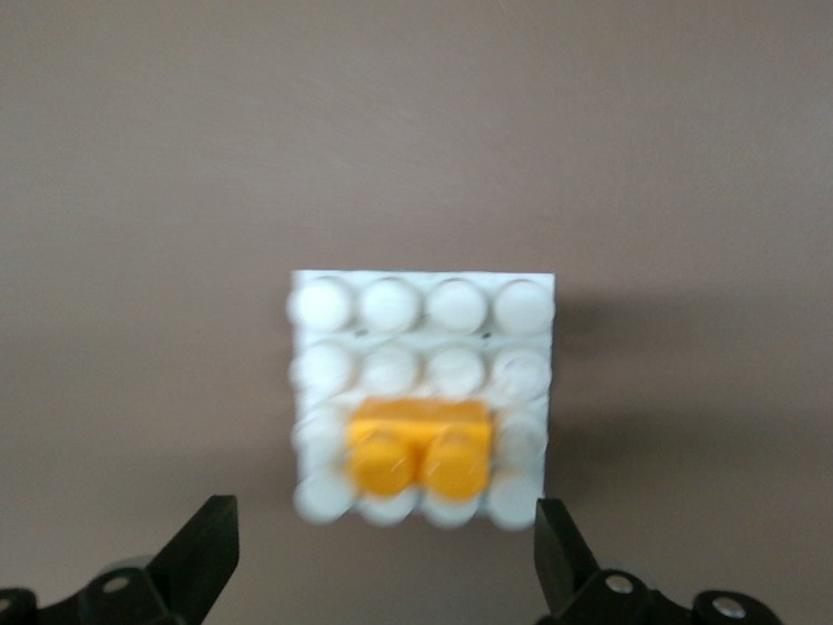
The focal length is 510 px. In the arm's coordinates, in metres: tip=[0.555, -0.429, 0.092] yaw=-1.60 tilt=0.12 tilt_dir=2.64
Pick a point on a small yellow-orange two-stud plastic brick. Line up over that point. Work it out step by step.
Small yellow-orange two-stud plastic brick: pixel (419, 447)
Spot straight below the gripper: (402, 441)
Gap right in the image: about 0.007 m
Gap up in the image: about -0.006 m
Image right, in the arm's axes = (cos(yaw), sin(yaw)) = (cos(-1.60), sin(-1.60)) = (-0.029, -1.000)
Image up, in the arm's axes = (-sin(yaw), cos(yaw)) = (1.000, -0.029)
Move = gap right * image right + gap up * image up = 0.007 * (-0.029, -1.000) + (-0.006) * (1.000, -0.029) = (-0.006, -0.007) m
New position = tip + move = (0.555, -0.429) + (-0.006, -0.007) = (0.549, -0.436) m
Length of the move = sqrt((-0.006)^2 + (-0.007)^2) = 0.009 m
Lined up before moving (within 0.02 m)? 0.009 < 0.02, so yes
